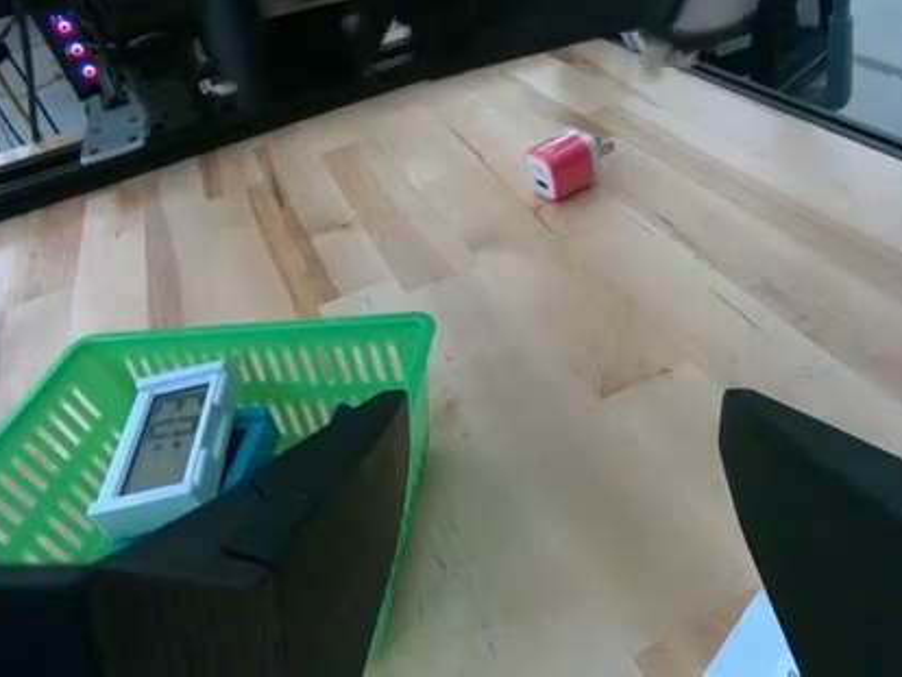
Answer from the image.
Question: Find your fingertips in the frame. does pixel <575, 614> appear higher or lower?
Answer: lower

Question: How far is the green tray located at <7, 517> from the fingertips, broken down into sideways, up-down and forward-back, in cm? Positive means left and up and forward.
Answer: (+17.8, -9.6, +9.8)

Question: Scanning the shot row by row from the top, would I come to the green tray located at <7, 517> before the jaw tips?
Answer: no

